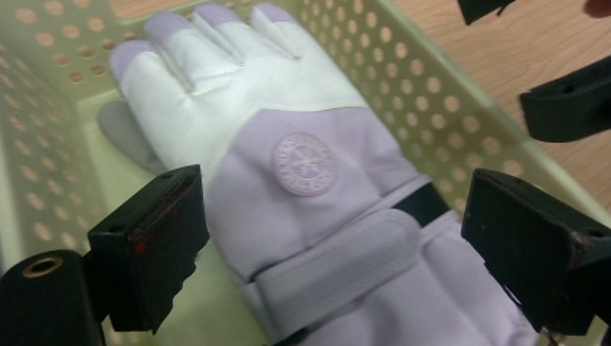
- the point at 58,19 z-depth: 19.0 cm
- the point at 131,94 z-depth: 16.5 cm
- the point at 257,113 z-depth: 14.5 cm
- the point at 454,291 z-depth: 12.4 cm
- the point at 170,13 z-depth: 18.8 cm
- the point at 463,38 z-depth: 29.7 cm
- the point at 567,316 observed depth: 6.4 cm
